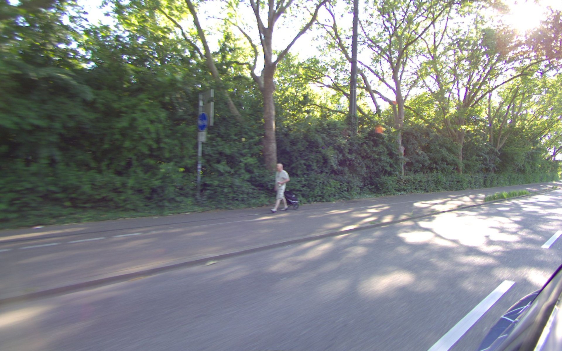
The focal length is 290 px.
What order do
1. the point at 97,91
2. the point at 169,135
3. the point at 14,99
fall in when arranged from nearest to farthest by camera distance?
the point at 14,99 → the point at 97,91 → the point at 169,135

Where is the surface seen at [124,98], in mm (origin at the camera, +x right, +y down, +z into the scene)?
(-4321, -2008, 8244)

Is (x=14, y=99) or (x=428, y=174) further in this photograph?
(x=428, y=174)

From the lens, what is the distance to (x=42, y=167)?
6.89 meters

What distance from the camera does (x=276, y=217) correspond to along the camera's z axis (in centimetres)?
872

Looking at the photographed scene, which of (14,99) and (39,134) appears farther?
(39,134)

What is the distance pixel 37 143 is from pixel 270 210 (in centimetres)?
657

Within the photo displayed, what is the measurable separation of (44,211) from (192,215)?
3.48 metres

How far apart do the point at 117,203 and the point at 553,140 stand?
7124 centimetres

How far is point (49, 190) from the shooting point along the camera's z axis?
7.12 meters

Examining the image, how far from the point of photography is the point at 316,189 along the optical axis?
12830 mm

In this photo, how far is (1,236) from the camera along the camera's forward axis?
5.71 m

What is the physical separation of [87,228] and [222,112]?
597 cm

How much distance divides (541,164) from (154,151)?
62104 mm

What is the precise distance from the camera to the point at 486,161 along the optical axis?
30.9 metres

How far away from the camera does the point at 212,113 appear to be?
1084cm

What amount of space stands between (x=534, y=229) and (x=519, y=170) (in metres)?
42.1

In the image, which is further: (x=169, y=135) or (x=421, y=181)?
(x=421, y=181)

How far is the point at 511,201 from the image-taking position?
15988 millimetres

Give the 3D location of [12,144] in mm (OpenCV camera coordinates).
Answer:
(-6673, -678, 7331)

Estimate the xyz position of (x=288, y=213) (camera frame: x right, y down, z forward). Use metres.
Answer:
(0.37, 1.30, 9.44)

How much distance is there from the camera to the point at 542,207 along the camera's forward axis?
529 inches

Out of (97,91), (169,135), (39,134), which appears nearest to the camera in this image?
(39,134)
